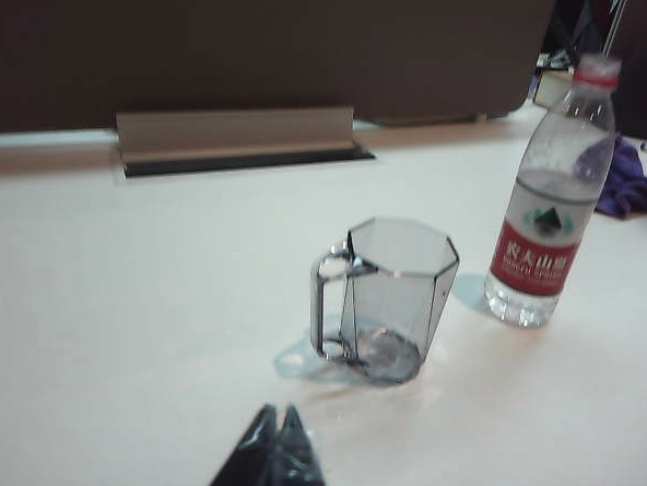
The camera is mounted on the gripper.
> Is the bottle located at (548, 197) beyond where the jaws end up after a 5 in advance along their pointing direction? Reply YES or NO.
YES.
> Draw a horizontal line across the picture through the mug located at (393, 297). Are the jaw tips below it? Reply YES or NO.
YES.
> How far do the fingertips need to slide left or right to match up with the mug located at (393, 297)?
Right by 5.2 cm.
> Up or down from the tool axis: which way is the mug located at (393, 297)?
Down.
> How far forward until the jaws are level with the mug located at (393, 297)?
20.3 cm.
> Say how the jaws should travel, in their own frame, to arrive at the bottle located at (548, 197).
Right by 18.0 cm, down by 9.0 cm and forward by 29.1 cm.
